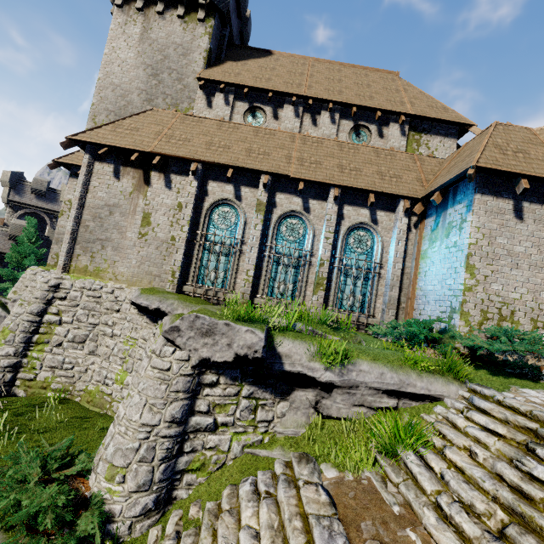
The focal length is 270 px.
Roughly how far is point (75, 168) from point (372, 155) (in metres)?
15.8

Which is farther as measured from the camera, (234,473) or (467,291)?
(467,291)

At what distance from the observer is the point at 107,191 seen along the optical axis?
11.8m

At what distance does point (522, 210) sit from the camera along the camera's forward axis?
888 cm

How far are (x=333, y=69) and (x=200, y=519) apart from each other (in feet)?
75.3

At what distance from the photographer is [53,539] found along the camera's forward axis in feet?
15.1

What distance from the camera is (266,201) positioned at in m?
11.4

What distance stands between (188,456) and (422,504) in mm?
4499

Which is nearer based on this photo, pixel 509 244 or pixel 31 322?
pixel 509 244

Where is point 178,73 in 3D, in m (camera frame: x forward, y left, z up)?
(15.50, 5.30, 11.31)

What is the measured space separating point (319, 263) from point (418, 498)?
313 inches

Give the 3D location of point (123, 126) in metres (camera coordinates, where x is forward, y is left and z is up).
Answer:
(12.48, 6.80, 6.69)

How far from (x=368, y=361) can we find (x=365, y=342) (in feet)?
9.32

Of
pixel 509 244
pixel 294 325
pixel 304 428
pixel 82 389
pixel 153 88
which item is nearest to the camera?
pixel 304 428

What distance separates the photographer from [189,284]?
37.4ft

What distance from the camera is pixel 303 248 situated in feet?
38.8

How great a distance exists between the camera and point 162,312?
8984mm

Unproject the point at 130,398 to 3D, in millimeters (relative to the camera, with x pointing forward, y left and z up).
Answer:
(5918, 3079, -2746)

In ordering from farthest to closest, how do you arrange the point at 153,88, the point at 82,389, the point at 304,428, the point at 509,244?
1. the point at 153,88
2. the point at 82,389
3. the point at 509,244
4. the point at 304,428

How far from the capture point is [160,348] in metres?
6.20

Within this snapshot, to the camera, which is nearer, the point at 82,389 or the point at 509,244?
the point at 509,244

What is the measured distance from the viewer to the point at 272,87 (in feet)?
49.7

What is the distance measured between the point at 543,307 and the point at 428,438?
22.4 feet
